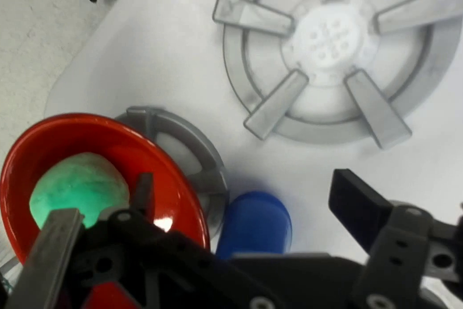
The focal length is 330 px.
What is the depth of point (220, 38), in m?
0.221
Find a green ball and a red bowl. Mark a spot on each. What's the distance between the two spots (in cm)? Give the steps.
Green ball: at (84, 185), depth ≈ 22.1 cm
Red bowl: at (68, 135), depth ≈ 22.0 cm
Offset in the image plane ≈ 3.6 cm
Depth offset = 22.1 − 22.0 = 0.1 cm
Distance = √(offset in the image plane² + depth offset²) = √(3.6² + 0.1²) = 3.6 cm
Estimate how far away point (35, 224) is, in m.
0.258
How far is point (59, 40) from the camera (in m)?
0.772
